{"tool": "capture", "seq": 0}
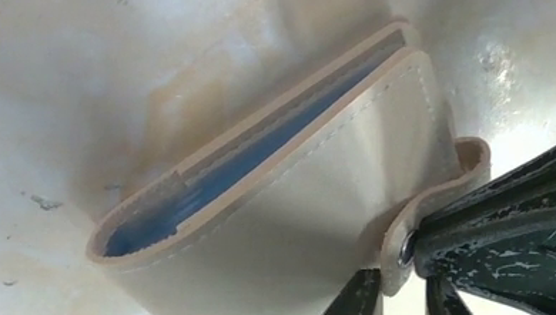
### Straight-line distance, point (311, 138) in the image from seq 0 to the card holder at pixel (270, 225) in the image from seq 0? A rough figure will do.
19 millimeters

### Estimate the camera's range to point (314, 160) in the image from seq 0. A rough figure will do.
119 millimeters

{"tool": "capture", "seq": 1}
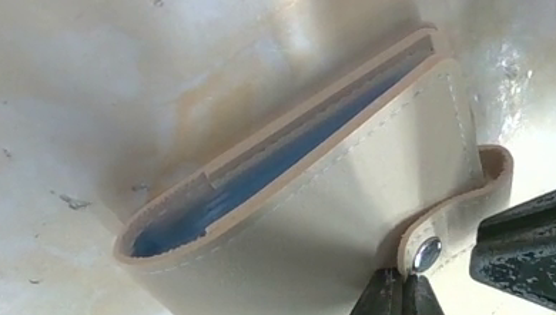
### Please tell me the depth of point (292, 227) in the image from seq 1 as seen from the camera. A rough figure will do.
121 millimeters

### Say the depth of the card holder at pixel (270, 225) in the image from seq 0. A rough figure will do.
122 millimeters

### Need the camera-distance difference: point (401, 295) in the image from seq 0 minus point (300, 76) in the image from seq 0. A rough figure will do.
58 millimeters

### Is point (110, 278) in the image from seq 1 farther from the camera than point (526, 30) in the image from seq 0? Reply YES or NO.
NO

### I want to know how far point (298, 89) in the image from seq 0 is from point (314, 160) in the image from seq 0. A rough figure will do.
18 millimeters

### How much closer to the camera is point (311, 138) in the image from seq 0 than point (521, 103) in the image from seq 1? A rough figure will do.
43 millimeters

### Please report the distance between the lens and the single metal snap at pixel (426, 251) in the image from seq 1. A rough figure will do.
141 millimeters

